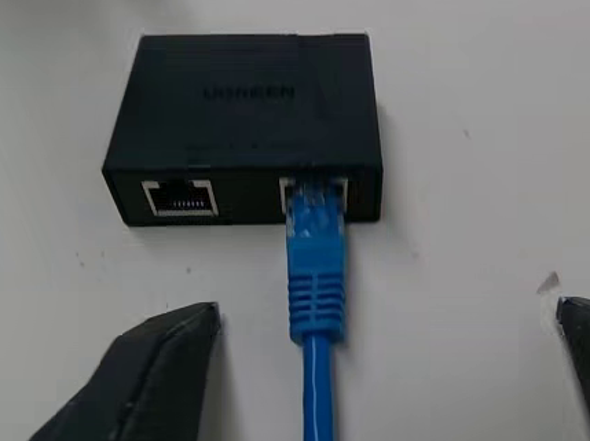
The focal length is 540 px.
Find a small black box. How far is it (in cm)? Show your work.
Pixel: (227, 118)
Opposite edges: (114, 130), (377, 128)
Span in the image = √((377 − 114)² + (130 − 128)²) = 263 px
Physical span ≈ 5.2 cm
Distance from the camera = focal length × physical span ÷ span in the image = 540 × 5.2 ÷ 263 = 10.7 cm
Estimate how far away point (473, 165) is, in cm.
12.6
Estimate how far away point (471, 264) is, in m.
0.112
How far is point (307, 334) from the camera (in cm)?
9.6
